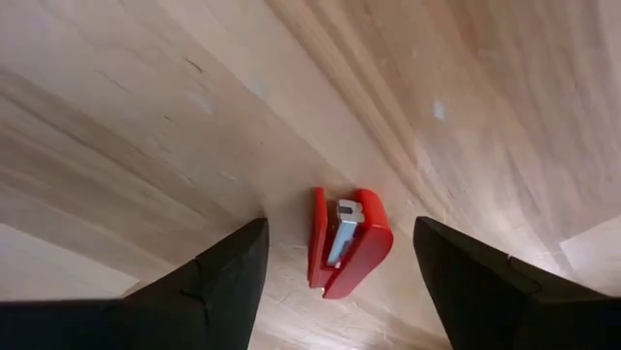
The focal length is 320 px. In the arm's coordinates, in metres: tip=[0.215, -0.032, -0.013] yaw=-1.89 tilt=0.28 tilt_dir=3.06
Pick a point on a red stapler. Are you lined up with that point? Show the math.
Red stapler: at (350, 247)
Going straight down, the gripper lands at: (346, 229)
Gap right in the image: about 0.000 m
Gap up in the image: about 0.000 m
Image right, in the arm's axes = (cos(yaw), sin(yaw)) = (cos(-1.89), sin(-1.89)) = (-0.314, -0.949)
Image up, in the arm's axes = (-sin(yaw), cos(yaw)) = (0.949, -0.314)
Move = gap right * image right + gap up * image up = 0.000 * (-0.314, -0.949) + 0.000 * (0.949, -0.314) = (0.000, 0.000) m
New position = tip + move = (0.215, -0.032) + (0.000, 0.000) = (0.215, -0.032) m
Distance to move = sqrt(0.000^2 + 0.000^2) = 0.000 m
Lined up (within 0.02 m)? 0.000 < 0.02, so yes
